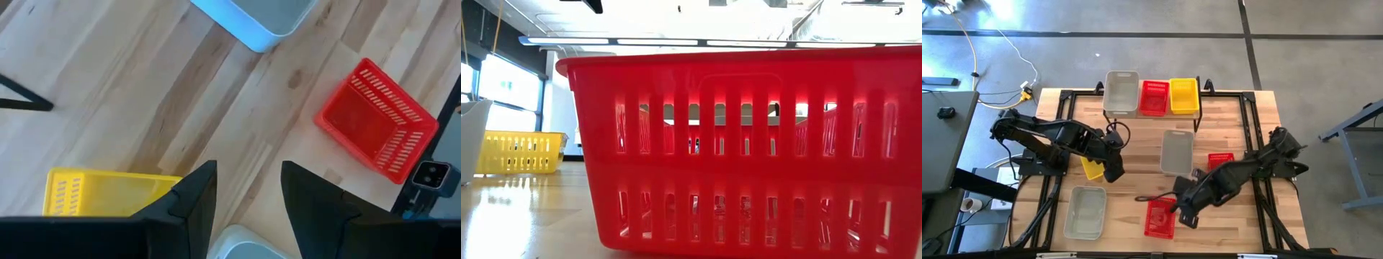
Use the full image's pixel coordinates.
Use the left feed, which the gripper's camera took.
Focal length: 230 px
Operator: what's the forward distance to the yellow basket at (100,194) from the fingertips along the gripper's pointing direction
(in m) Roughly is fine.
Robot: Around 0.17 meters forward.
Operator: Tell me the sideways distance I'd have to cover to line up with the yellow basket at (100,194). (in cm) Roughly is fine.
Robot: 19 centimeters to the left, approximately.
